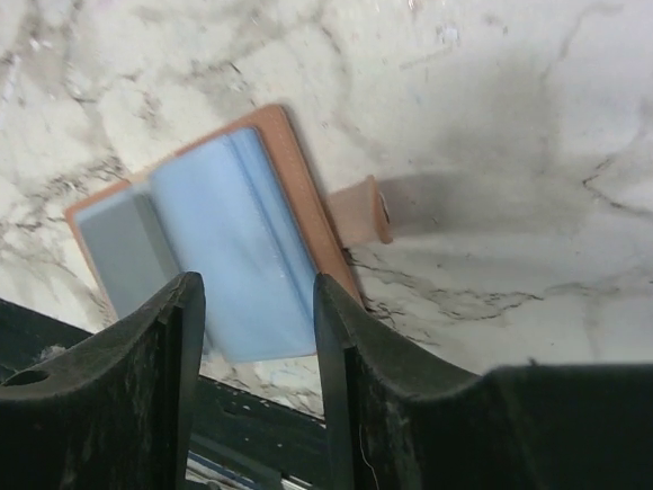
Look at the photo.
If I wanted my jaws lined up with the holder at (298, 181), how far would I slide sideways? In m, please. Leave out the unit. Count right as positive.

+0.015

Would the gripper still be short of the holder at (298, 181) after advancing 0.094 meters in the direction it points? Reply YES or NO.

NO

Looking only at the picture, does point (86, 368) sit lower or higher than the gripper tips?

lower

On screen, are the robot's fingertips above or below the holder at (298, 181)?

below

